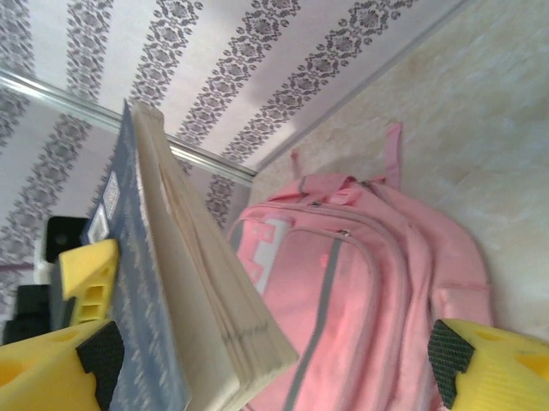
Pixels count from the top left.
> Can you tell me whether the surface at 478,30 or the surface at 153,83 is closer to the camera?
The surface at 478,30.
> I'd like to know the distance between the surface at 153,83 and the surface at 478,30. (Unit: cm)
62.3 cm.
> Which one's nearer, the surface at 326,359 or the surface at 541,228?
The surface at 541,228.
> Which of the surface at 187,66 and the surface at 312,371 is at the front, depth-wise?
The surface at 312,371.
